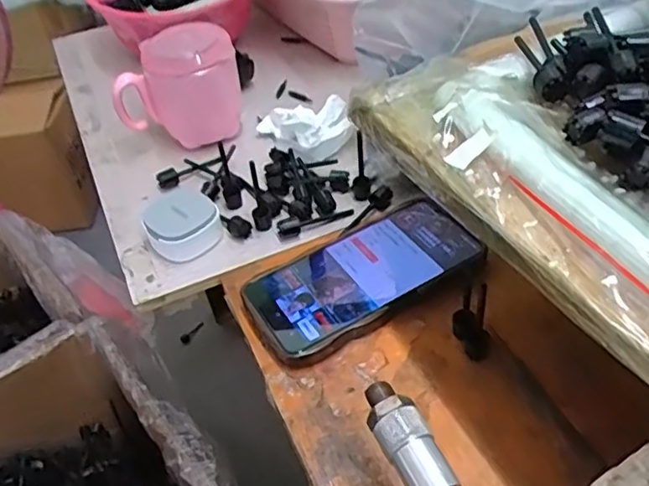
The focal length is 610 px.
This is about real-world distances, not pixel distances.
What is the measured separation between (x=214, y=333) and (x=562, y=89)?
104.6 cm

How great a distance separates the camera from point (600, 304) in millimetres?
239

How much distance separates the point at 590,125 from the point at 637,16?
0.460 ft

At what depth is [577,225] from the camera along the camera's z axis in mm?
259

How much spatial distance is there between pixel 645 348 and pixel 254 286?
0.859 ft

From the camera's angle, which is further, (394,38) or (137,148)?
(137,148)

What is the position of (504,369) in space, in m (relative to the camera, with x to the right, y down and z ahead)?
(0.111, 0.079, 0.379)

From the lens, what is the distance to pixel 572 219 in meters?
0.26

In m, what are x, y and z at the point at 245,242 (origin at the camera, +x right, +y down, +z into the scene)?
(-0.062, 0.000, 0.479)

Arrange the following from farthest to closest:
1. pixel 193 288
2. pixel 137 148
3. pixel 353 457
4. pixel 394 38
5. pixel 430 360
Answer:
1. pixel 137 148
2. pixel 394 38
3. pixel 193 288
4. pixel 430 360
5. pixel 353 457

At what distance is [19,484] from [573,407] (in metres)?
0.69

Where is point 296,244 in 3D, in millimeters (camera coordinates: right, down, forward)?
(-21, 1, 469)

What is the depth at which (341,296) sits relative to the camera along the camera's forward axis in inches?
16.29

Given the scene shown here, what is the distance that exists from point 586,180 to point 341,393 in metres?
0.19

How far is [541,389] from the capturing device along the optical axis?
1.196 feet

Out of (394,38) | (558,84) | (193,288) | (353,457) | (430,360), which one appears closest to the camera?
(558,84)

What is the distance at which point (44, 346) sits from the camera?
752mm

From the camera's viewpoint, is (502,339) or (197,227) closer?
(502,339)

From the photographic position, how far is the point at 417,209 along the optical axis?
1.537 feet

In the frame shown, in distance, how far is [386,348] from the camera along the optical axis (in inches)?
15.58

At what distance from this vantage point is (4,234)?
36.79 inches

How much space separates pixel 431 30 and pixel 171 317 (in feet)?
3.31

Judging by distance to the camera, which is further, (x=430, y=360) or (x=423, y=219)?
(x=423, y=219)
